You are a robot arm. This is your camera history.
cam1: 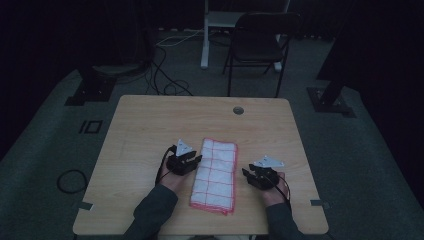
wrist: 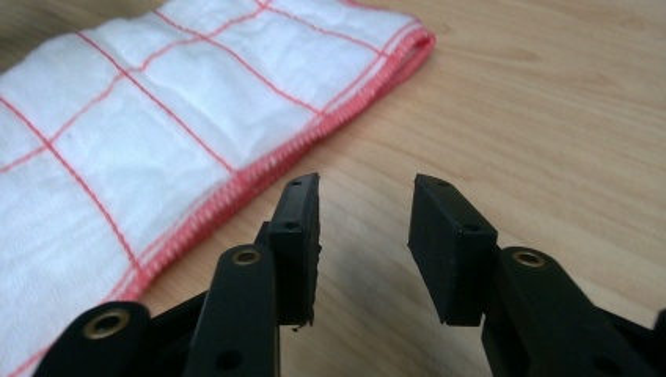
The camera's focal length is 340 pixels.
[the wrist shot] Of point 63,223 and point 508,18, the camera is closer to point 63,223.
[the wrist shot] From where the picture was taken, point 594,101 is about 164 millimeters away.
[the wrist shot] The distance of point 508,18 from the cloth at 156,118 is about 204 millimeters.
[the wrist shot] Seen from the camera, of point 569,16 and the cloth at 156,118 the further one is point 569,16.
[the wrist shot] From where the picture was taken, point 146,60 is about 162 millimeters away.
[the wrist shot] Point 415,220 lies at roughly 96 millimeters from the camera.
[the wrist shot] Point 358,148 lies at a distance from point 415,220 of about 64 millimeters.
